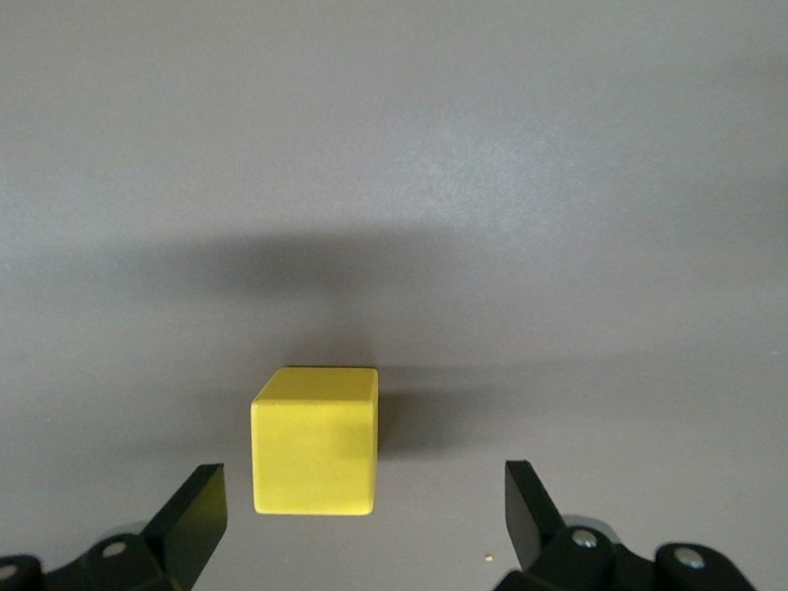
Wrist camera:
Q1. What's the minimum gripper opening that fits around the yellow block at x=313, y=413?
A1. 0.051 meters

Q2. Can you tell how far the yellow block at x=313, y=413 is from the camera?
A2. 0.192 meters

